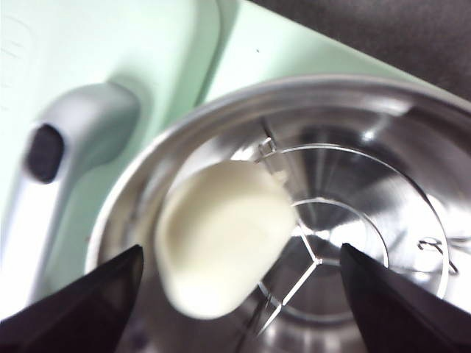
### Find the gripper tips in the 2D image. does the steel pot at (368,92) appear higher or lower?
higher

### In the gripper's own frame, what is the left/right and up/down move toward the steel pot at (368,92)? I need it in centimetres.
right: 4.4, up: 5.7

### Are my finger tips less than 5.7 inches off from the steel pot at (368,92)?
yes

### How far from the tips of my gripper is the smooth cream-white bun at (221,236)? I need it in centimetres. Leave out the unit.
1.1

